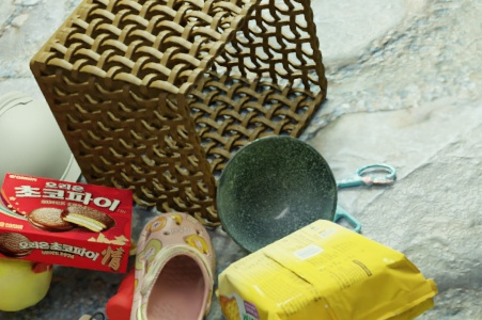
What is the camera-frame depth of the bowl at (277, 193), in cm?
110.2
